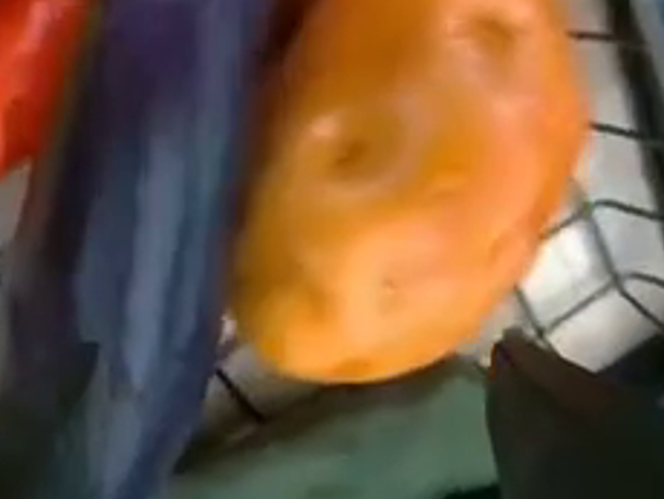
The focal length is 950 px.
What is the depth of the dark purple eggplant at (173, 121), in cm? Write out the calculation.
Real span ≈ 3.0 cm
Edges: (67, 102), (249, 135)
Apparent span = √((249 - 67)² + (135 - 102)²) = 185 px
Distance from the camera = focal length × real span / apparent span = 950 × 3.0 / 185 = 15.4 cm
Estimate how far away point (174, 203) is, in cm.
15.3
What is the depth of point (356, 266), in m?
0.169
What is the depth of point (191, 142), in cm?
15.0
